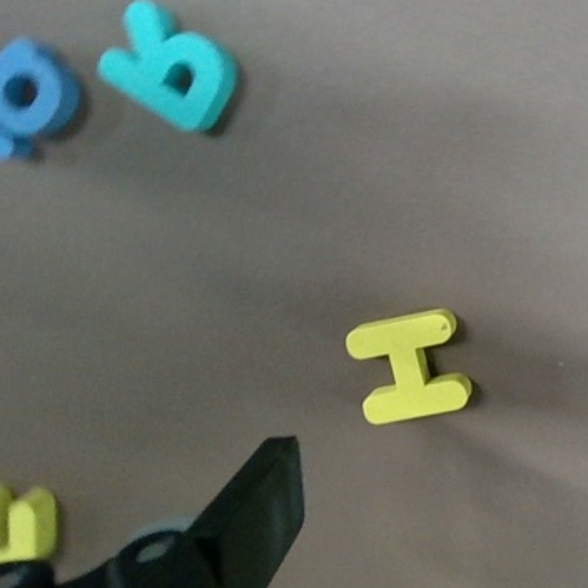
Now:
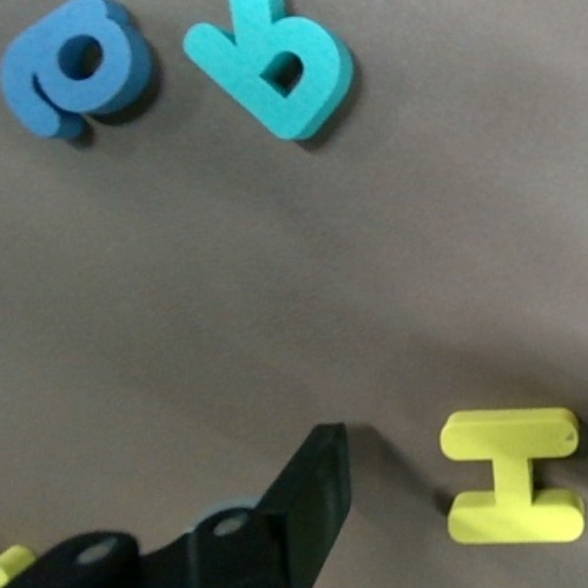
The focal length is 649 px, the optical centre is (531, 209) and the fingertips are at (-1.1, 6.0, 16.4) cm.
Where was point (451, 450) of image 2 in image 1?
[356, 352]
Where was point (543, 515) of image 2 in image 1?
[435, 391]
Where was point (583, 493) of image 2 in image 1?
[469, 373]
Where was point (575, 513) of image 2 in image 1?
[459, 387]
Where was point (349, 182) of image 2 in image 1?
[248, 158]
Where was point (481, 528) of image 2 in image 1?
[389, 410]
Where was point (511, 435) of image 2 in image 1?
[400, 332]
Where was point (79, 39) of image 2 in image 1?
[18, 76]
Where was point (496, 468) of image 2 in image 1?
[392, 360]
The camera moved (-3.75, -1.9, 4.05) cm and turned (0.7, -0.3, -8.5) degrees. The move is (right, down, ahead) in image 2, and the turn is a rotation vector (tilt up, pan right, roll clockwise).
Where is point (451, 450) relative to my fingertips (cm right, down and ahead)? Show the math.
Same point in image 1: (356, 352)
Lens distortion: small
Corrected for the turn = (356, 352) rotated by (-0.7, 0.3, 8.5) degrees = (339, 333)
Shift in y = 333 - 450 = -117 px
Pixels from centre = 333 - 209 = 124 px
Depth = (focal length * move down - pixels from centre * move ahead) / shift = (649 * (-1.9) - 124 * 4.05) / (-117) = (-1233.1 - 502.2) / (-117) = -1735.3 / (-117) = 14.8 cm
Right of the camera = (x - centre x) * depth / focal length = (451 - 531) * 14.8 / 649 = -1.8 cm
Down from the camera = (y - centre y) * depth / focal length = (450 - 209) * 14.8 / 649 = 5.5 cm
From the fingertips = (right, down, depth) - fingertips = (-1.8, 5.5, 14.8) - (-1.1, 6.0, 16.4) = (-0.7, -0.5, -1.6) cm
Would the fingertips close on that exact spot? yes
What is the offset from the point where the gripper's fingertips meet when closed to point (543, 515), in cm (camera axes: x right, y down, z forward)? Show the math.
Same point in image 1: (435, 391)
Lens distortion: small
Corrected for the turn = (435, 391) rotated by (-0.7, 0.3, 8.5) degrees = (412, 383)
Shift in y = 383 - 515 = -132 px
Pixels from centre = 383 - 209 = 174 px
Depth = (focal length * move down - pixels from centre * move ahead) / shift = (649 * (-1.9) - 174 * 4.05) / (-132) = (-1233.1 - 704.7) / (-132) = -1937.8 / (-132) = 14.7 cm
Right of the camera = (x - centre x) * depth / focal length = (543 - 531) * 14.7 / 649 = 0.3 cm
Down from the camera = (y - centre y) * depth / focal length = (515 - 209) * 14.7 / 649 = 6.9 cm
From the fingertips = (right, down, depth) - fingertips = (0.3, 6.9, 14.7) - (-1.1, 6.0, 16.4) = (1.4, 0.9, -1.7) cm
Would the fingertips close on that exact spot? yes
